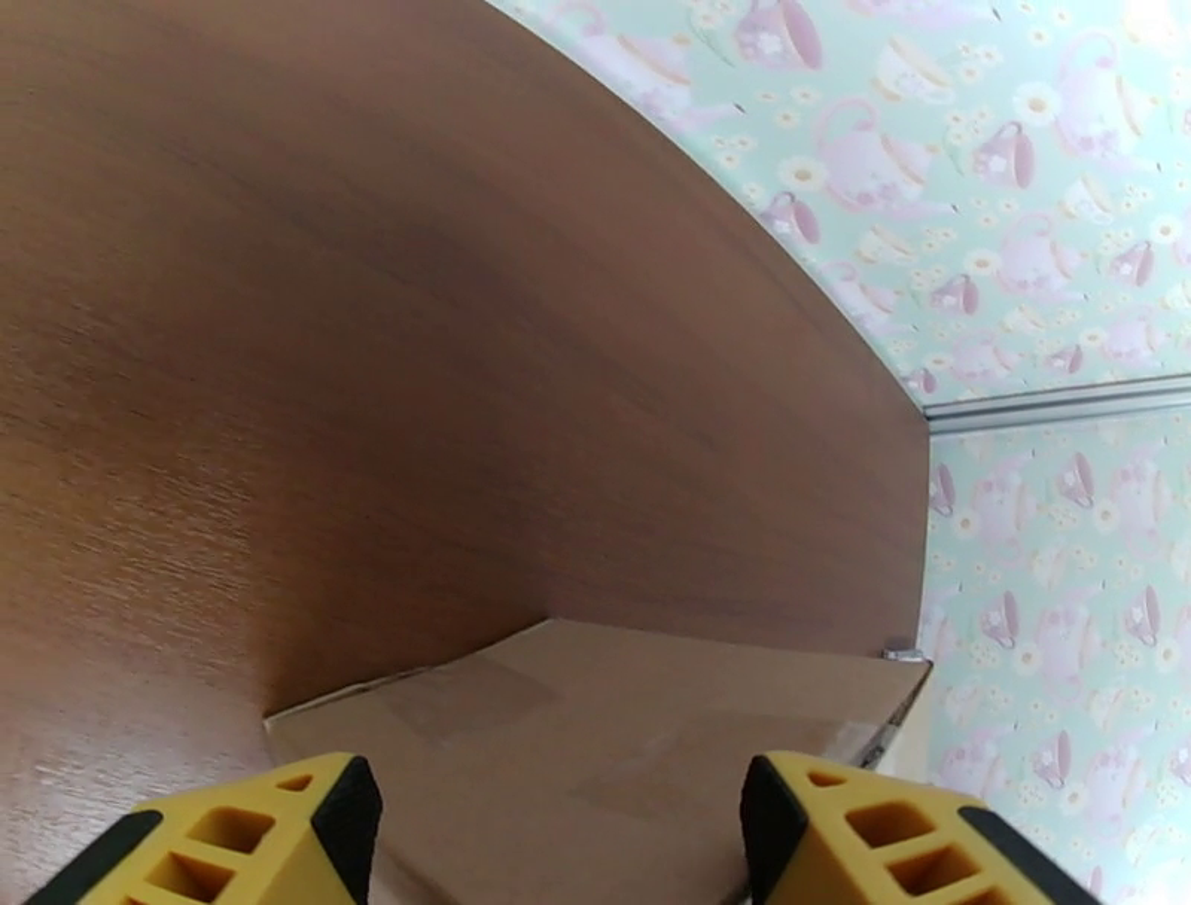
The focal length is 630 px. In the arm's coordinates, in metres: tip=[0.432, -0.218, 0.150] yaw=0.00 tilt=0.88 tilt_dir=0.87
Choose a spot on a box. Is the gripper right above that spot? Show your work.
Box: at (560, 765)
Spot straight below the gripper: (317, 656)
Offset right in the image ≈ 0.026 m
Offset up in the image ≈ -0.013 m
Image right, in the arm's axes = (cos(yaw), sin(yaw)) = (cos(0.00), sin(0.00)) = (1.000, 0.000)
Image up, in the arm's axes = (-sin(yaw), cos(yaw)) = (0.000, 1.000)
Move = offset right * image right + offset up * image up = 0.026 * (1.000, 0.000) + (-0.013) * (0.000, 1.000) = (0.026, -0.013) m
Target = tip + move = (0.432, -0.218) + (0.026, -0.013) = (0.458, -0.231) m
Distance to move = sqrt(0.026^2 + (-0.013)^2) = 0.029 m
Lined up (within 0.02 m)? 0.029 >= 0.02, so no
